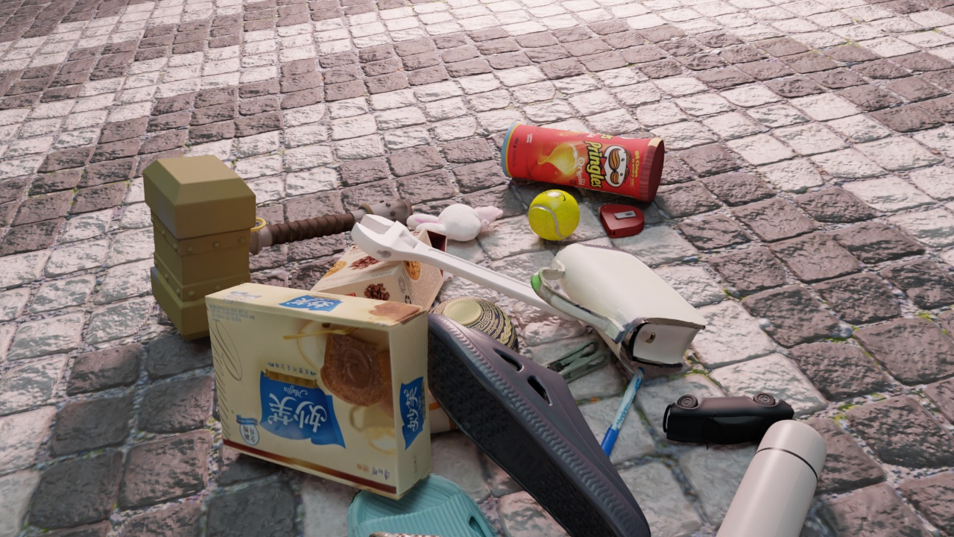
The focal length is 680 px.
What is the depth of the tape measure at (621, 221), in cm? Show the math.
Edges: (600, 219), (644, 219)
True size ~ 5.8 cm
Size in the image = 644 - 600 = 44 px
Depth = focal length * true size / size in the image = 680 * 5.8 / 44 = 89.6 cm
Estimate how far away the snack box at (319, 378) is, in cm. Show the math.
Edges: (215, 389), (427, 389)
True size ~ 18.7 cm
Size in the image = 427 - 215 = 212 px
Depth = focal length * true size / size in the image = 680 * 18.7 / 212 = 60.0 cm
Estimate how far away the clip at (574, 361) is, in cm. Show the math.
Edges: (555, 371), (605, 345)
True size ~ 5.8 cm
Size in the image = sqrt((605 - 555)**2 + (371 - 345)**2) = 56 px
Depth = focal length * true size / size in the image = 680 * 5.8 / 56 = 70.4 cm
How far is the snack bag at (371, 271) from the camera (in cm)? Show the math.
Edges: (312, 290), (444, 236)
True size ~ 16.3 cm
Size in the image = sqrt((444 - 312)**2 + (290 - 236)**2) = 143 px
Depth = focal length * true size / size in the image = 680 * 16.3 / 143 = 77.5 cm
